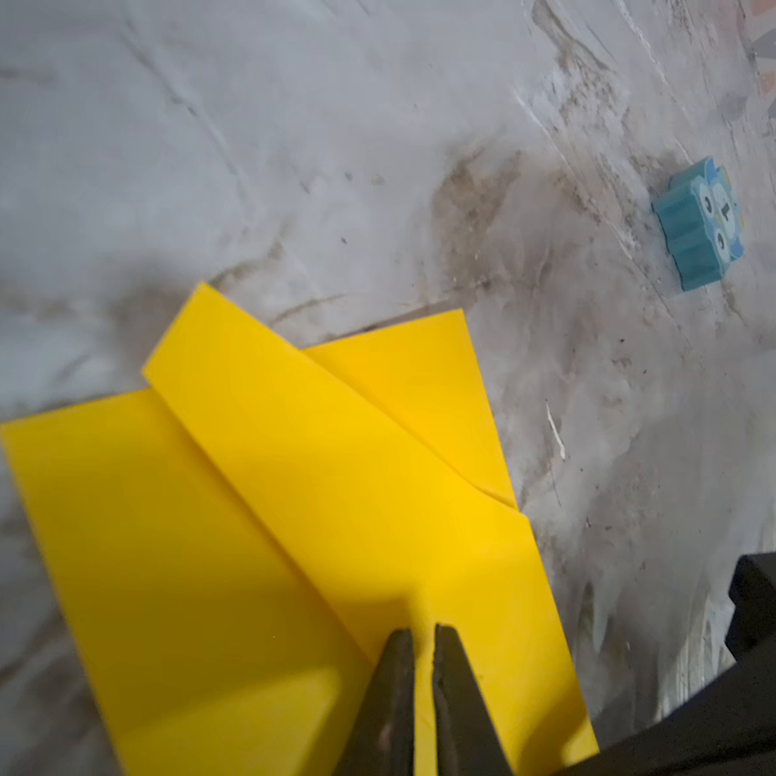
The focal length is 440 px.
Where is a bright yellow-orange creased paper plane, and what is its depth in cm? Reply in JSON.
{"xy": [273, 510], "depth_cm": 8.3}
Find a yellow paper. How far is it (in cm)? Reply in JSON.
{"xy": [411, 551], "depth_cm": 10.1}
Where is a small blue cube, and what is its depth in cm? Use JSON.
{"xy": [700, 216], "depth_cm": 21.5}
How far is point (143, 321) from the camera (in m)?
0.077
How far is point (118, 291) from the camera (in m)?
0.075
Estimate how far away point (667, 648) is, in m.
0.170
